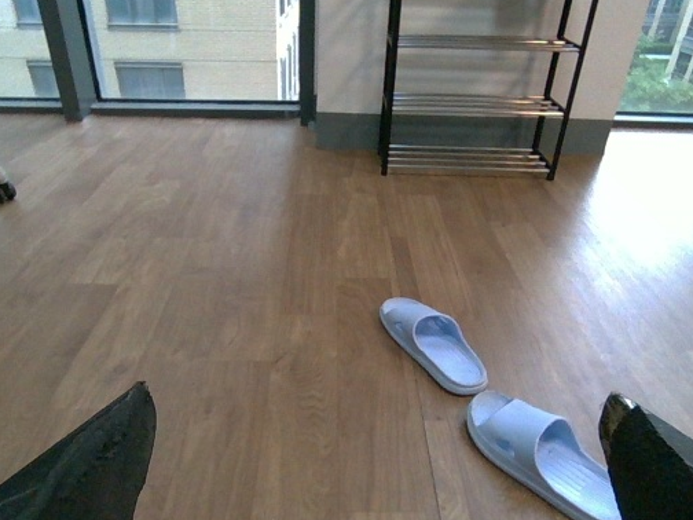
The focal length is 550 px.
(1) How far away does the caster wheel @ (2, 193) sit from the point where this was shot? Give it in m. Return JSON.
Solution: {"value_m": 1.31}
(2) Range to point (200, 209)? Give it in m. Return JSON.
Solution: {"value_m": 1.32}
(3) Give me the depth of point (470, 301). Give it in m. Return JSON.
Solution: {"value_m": 1.02}
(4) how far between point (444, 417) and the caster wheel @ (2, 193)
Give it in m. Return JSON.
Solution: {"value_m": 1.18}
